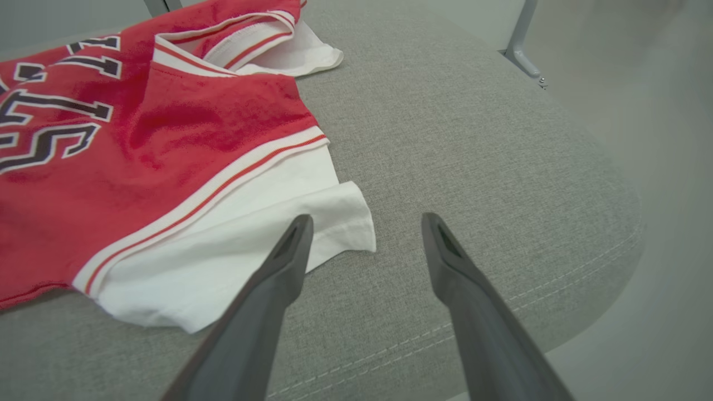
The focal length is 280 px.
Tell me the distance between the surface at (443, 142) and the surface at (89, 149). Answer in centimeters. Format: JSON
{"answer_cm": 24.0}
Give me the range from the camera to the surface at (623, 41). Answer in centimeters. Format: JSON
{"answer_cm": 120.8}
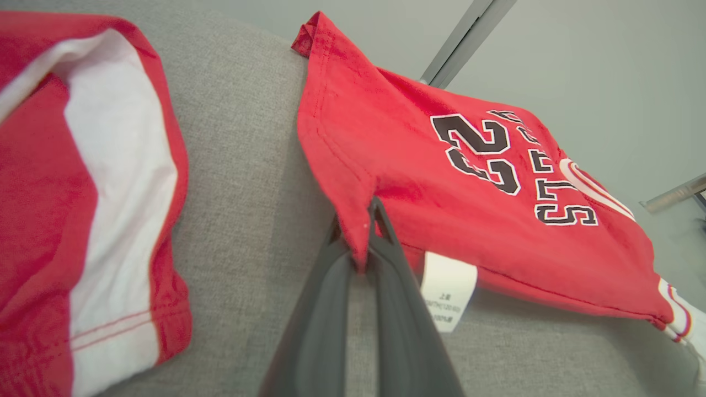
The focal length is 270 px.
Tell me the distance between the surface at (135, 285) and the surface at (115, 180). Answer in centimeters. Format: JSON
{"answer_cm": 4.3}
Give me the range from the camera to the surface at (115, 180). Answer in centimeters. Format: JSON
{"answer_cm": 10.2}
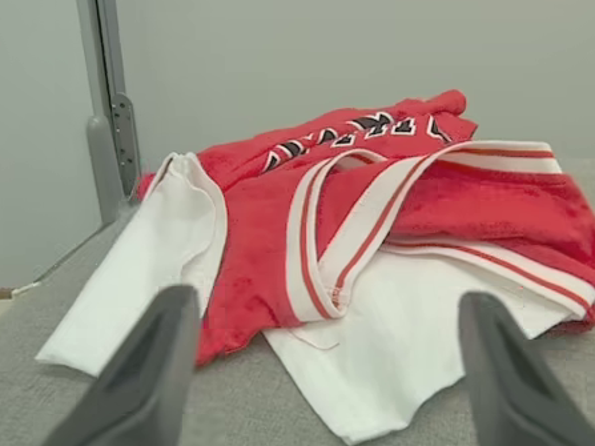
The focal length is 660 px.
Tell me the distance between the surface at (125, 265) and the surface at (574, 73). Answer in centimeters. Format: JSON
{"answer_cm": 69.4}
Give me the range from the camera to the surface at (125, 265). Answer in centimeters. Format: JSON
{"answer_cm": 33.1}
